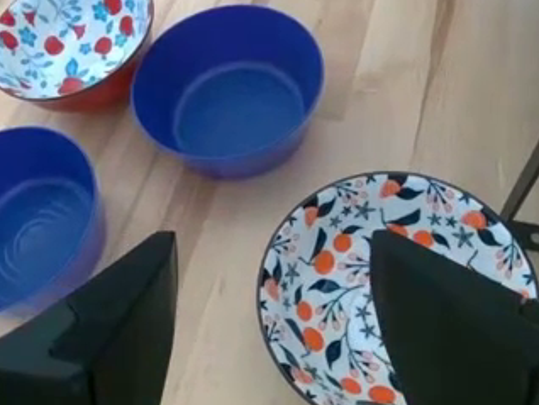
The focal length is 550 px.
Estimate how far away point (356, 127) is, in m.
0.351
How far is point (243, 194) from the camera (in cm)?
34.4
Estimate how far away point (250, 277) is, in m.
0.316
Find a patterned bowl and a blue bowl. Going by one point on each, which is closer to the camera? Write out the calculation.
Patterned bowl: at (316, 309), depth ≈ 28.2 cm
Blue bowl: at (233, 72), depth ≈ 39.0 cm
Comparison: 28.2 < 39.0
Answer: patterned bowl
